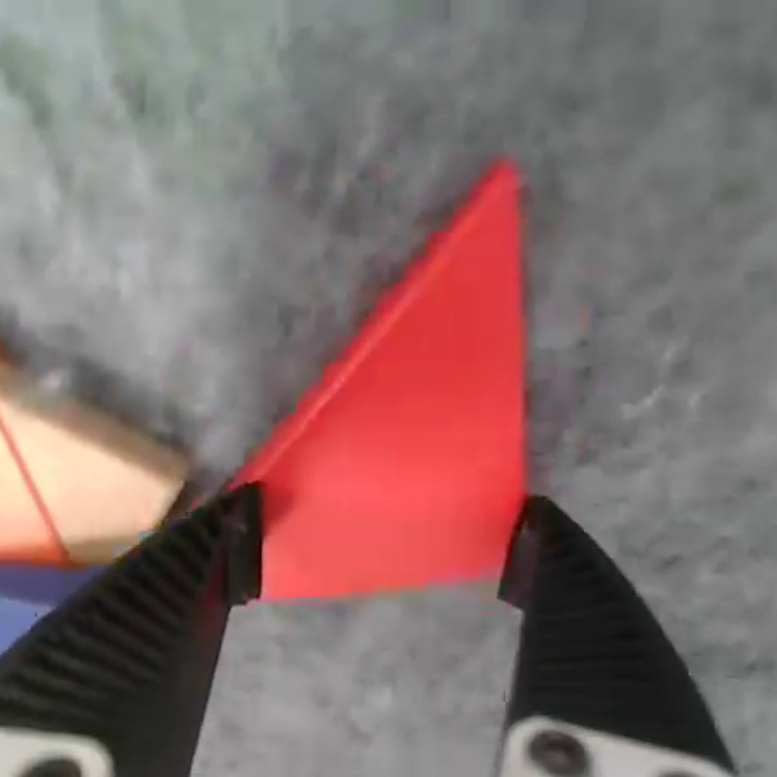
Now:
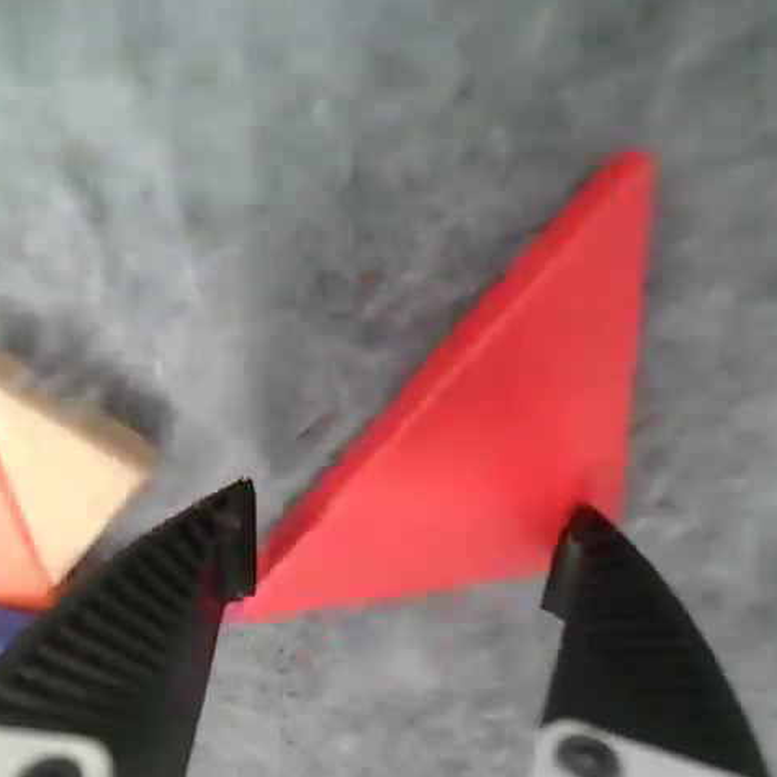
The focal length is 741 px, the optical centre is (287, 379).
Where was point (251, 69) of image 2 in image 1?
out of view
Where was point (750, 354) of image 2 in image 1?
[747, 170]
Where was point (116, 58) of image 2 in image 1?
out of view
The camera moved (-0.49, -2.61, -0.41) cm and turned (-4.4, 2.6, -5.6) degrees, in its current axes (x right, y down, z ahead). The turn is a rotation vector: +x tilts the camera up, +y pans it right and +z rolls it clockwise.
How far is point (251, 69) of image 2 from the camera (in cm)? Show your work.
Match in image 1: out of view, so can't triangulate
Depth by eye ≈ 8.8 cm
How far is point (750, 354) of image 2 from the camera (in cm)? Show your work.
Match in image 1: (747, 170)
Lens distortion: small
With the camera's turn undone = (747, 170) rotated by (4.4, -2.6, 5.6) degrees = (732, 158)
Shift in y = 158 - 354 = -196 px
Pixels from centre = 158 - 379 = -221 px
Depth = (focal length × move down - pixels from centre × move ahead) / shift = (741 × (-2.61) - (-221) × (-0.41)) / (-196) = (-1934.01 - 90.61) / (-196) = -2024.62 / (-196) = 10.3 cm
